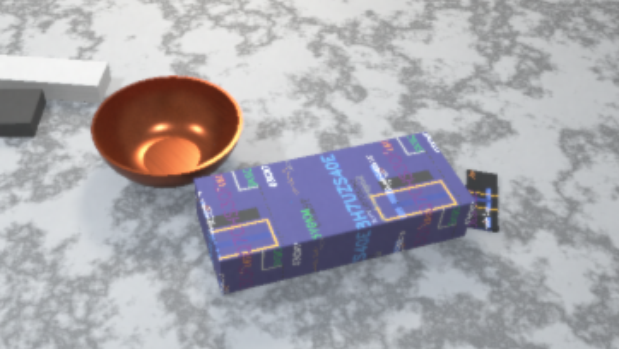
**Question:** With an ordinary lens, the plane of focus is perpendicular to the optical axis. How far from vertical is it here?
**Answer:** about 45 degrees

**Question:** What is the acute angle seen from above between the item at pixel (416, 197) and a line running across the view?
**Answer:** about 20 degrees

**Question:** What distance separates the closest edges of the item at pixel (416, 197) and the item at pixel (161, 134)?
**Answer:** about 0.007 m

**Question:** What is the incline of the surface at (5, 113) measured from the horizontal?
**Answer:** about 1 degree

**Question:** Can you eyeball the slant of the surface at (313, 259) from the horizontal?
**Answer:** about 90 degrees

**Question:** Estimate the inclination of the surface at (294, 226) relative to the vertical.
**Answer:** about 90 degrees

